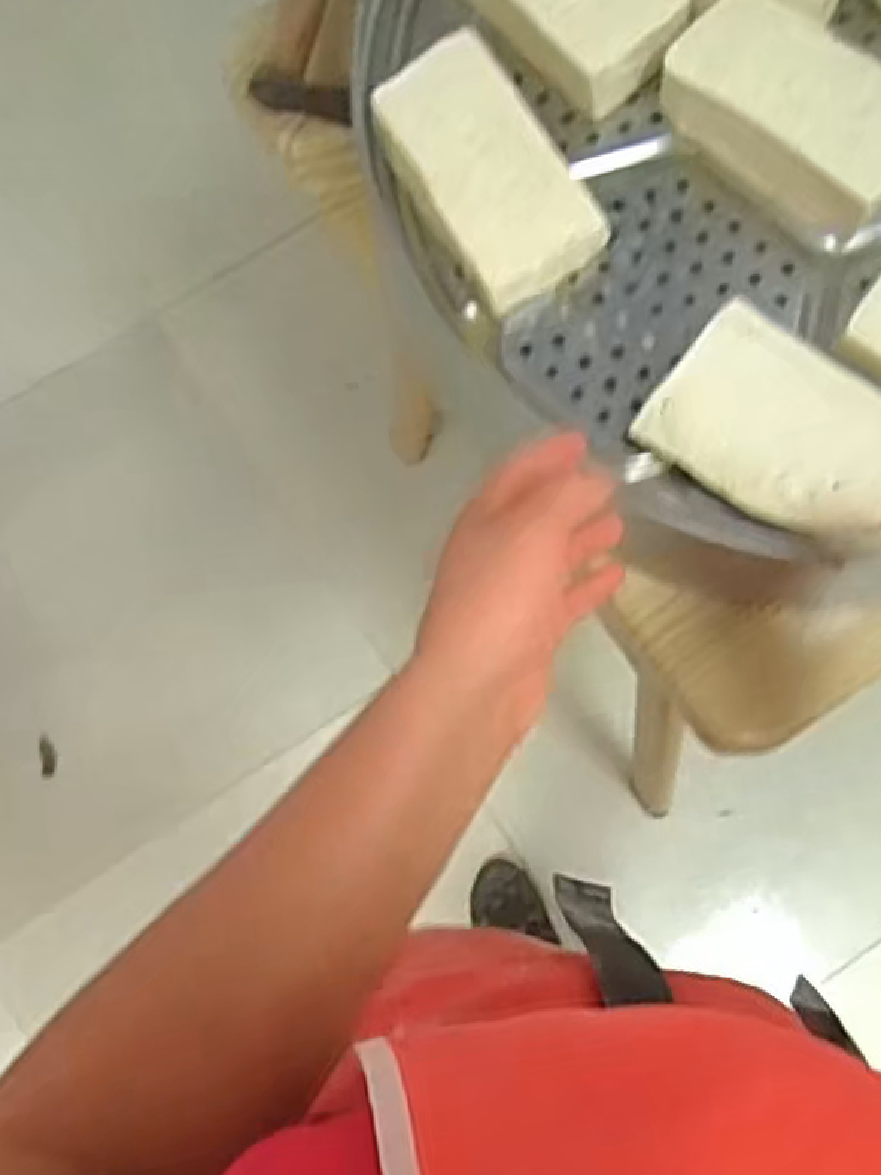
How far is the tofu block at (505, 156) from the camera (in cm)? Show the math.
Endpoints: (409, 63), (563, 285)
True size ≈ 14.6 cm
Size in the image = √((563 - 409)² + (285 - 63)²) = 270 px
Focal length ≈ 1110 px
Distance from the camera = focal length · true size / size in the image = 1110 · 14.6 / 270 = 60.0 cm
